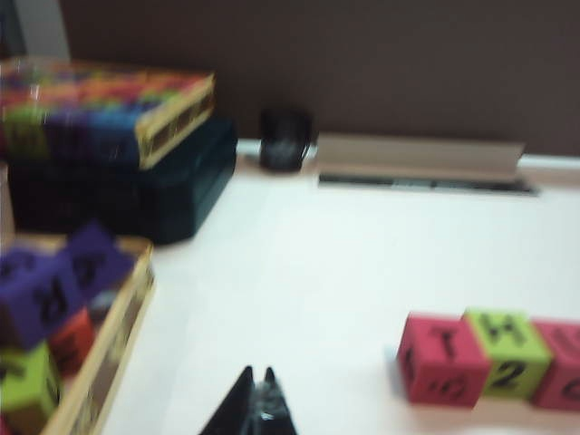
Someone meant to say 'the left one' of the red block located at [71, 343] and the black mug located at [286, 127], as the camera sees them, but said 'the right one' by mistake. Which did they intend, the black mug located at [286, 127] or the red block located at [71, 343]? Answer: the red block
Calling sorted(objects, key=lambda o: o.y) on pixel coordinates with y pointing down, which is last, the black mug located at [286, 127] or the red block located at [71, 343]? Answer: the red block
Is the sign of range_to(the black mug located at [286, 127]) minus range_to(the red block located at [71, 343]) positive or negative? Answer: positive
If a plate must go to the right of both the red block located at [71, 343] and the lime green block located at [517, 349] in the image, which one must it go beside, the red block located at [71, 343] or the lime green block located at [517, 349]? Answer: the lime green block
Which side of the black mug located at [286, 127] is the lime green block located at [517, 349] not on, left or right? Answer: left
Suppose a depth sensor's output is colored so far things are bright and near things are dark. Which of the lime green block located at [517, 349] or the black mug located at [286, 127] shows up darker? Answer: the lime green block
